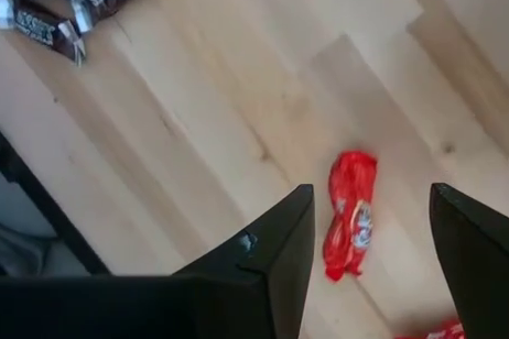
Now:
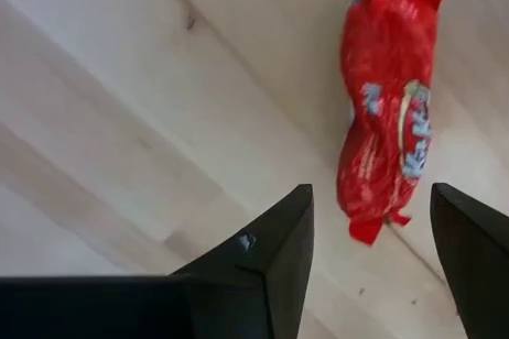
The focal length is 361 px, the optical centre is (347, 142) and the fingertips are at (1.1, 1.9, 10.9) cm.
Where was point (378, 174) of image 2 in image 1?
[341, 243]
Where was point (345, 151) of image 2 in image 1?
[329, 231]
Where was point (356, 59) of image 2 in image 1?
[335, 187]
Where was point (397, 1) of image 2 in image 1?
[353, 164]
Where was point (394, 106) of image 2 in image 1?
[351, 210]
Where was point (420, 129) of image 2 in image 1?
[363, 223]
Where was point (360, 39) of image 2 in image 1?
[337, 178]
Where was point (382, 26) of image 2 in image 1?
[347, 174]
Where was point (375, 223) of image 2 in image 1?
[339, 270]
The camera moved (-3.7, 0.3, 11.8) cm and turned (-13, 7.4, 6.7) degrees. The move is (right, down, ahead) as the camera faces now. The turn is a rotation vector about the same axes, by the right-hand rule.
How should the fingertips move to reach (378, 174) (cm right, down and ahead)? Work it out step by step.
Same point in image 1: (341, 243)
Lens distortion: small
With the camera's turn undone = (341, 243) rotated by (13, -7.4, -6.7) degrees = (302, 162)
Disparity in x = 302 - 378 = -76 px
Pixels from centre = 302 - 347 = -45 px
Depth = (focal length × move right - pixels from centre × move ahead) / disparity = (361 × (-3.7) - (-45) × 11.8) / (-76) = (-1335.7 - (-531)) / (-76) = -804.7 / (-76) = 10.6 cm
Right of the camera = (x - centre x) × depth / focal length = (378 - 347) × 10.6 / 361 = 0.9 cm
Down from the camera = (y - centre y) × depth / focal length = (174 - 142) × 10.6 / 361 = 0.9 cm
From the fingertips = (right, down, depth) - fingertips = (0.9, 0.9, 10.6) - (1.1, 1.9, 10.9) = (-0.2, -1.0, -0.3) cm
Is that point where the fingertips would close? yes
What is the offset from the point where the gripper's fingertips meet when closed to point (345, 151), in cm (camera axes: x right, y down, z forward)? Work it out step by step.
Same point in image 1: (329, 231)
Lens distortion: small
With the camera's turn undone = (329, 231) rotated by (13, -7.4, -6.7) degrees = (289, 152)
Disparity in x = 289 - 345 = -56 px
Pixels from centre = 289 - 347 = -58 px
Depth = (focal length × move right - pixels from centre × move ahead) / disparity = (361 × (-3.7) - (-58) × 11.8) / (-56) = (-1335.7 - (-684.4)) / (-56) = -651.3 / (-56) = 11.6 cm
Right of the camera = (x - centre x) × depth / focal length = (345 - 347) × 11.6 / 361 = -0.1 cm
Down from the camera = (y - centre y) × depth / focal length = (151 - 142) × 11.6 / 361 = 0.3 cm
From the fingertips = (right, down, depth) - fingertips = (-0.1, 0.3, 11.6) - (1.1, 1.9, 10.9) = (-1.2, -1.6, 0.7) cm
Is that point where the fingertips would close? maybe
